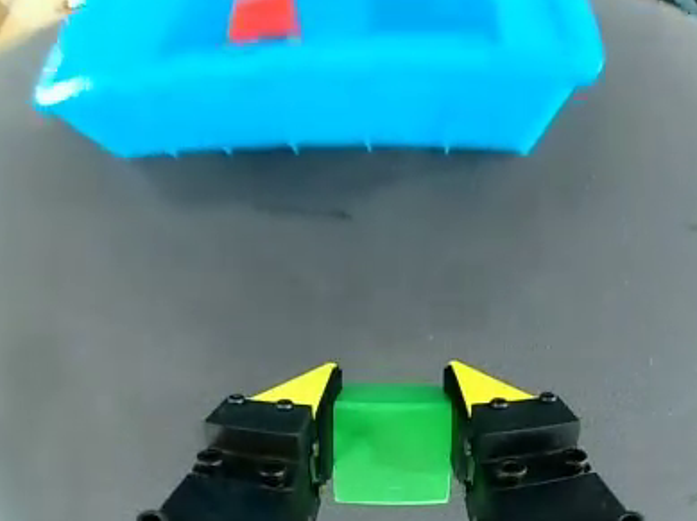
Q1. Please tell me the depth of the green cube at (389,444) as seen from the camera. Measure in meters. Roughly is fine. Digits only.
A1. 0.09

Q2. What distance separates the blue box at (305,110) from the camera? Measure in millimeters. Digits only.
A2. 131

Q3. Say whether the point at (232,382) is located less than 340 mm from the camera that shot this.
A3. yes

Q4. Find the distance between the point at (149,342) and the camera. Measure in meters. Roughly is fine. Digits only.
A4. 0.16

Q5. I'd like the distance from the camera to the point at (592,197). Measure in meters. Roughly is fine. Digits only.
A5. 0.15

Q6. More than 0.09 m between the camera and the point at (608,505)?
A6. no

